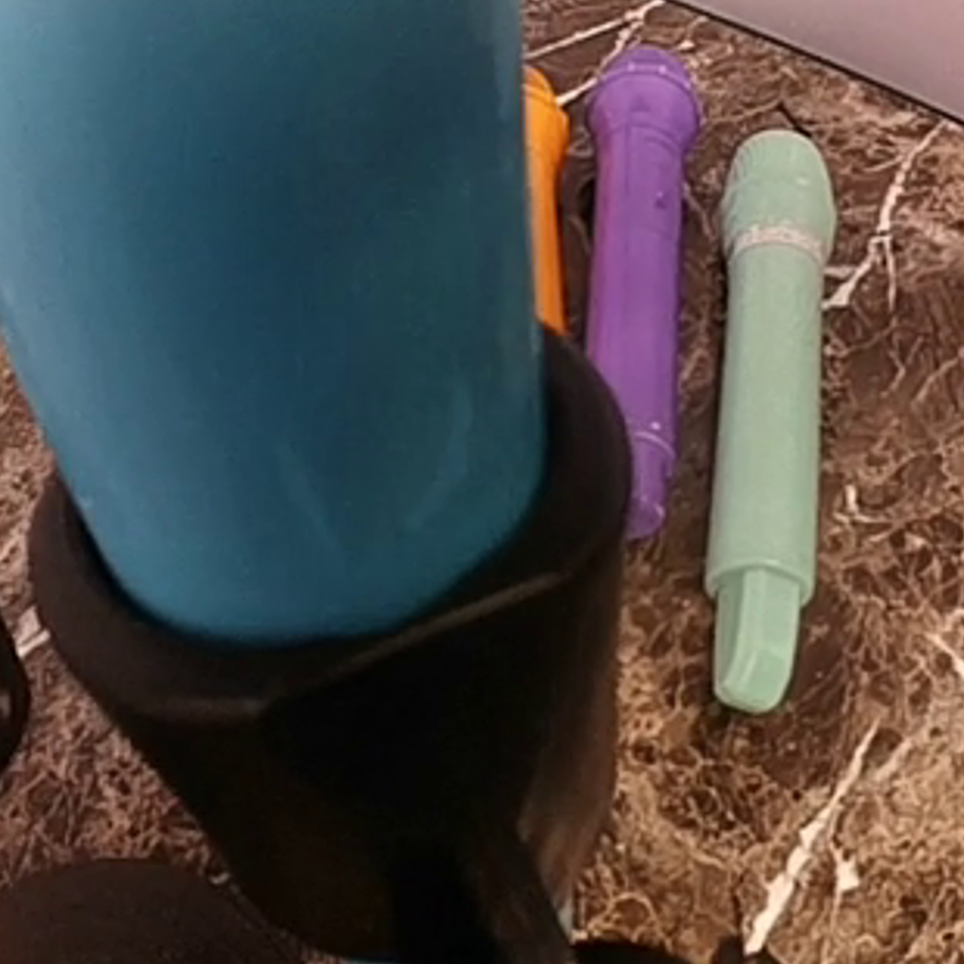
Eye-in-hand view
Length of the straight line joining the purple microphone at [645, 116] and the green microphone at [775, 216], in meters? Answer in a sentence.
The estimated distance from the green microphone at [775, 216] to the purple microphone at [645, 116] is 0.075 m.

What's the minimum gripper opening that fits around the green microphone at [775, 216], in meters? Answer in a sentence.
Edge to edge, the green microphone at [775, 216] spans 0.032 m.

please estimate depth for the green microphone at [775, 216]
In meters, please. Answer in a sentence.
The green microphone at [775, 216] sits 0.376 m from the camera.

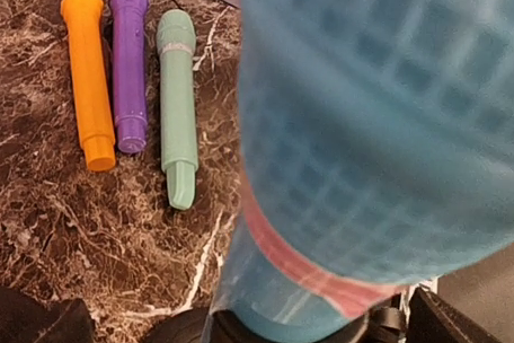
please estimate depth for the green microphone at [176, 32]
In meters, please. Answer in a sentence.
The green microphone at [176, 32] sits 0.407 m from the camera.

